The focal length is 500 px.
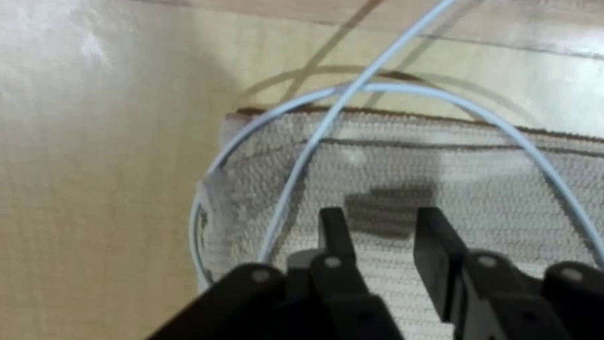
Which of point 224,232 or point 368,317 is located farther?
point 224,232

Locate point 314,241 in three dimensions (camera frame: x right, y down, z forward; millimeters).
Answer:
(5, 28, 193)

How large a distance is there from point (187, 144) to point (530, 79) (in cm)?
13.0

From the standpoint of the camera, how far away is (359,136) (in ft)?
0.60

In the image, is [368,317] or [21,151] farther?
[21,151]

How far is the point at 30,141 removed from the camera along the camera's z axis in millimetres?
200

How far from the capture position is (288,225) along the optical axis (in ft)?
0.63

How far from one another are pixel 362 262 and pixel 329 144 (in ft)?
0.17

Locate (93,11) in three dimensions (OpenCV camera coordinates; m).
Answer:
(-0.076, -0.058, 0.183)

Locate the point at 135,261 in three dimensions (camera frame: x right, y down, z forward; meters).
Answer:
(-0.073, 0.040, 0.214)

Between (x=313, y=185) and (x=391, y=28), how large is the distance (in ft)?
0.20

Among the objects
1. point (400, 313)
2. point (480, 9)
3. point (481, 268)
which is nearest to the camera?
point (481, 268)

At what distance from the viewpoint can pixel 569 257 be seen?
190mm

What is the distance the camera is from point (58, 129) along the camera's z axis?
0.20 meters

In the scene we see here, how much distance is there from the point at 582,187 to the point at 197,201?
0.466 ft

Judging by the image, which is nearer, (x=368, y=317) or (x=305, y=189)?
(x=368, y=317)

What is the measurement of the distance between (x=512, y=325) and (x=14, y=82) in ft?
0.63

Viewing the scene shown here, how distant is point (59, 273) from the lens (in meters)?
0.22

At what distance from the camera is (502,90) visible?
183 millimetres

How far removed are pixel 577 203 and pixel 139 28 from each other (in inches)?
6.71

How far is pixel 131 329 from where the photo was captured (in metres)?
0.23

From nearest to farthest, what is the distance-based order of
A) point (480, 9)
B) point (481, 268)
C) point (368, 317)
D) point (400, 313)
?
point (368, 317) → point (481, 268) → point (480, 9) → point (400, 313)

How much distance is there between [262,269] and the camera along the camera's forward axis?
119 millimetres
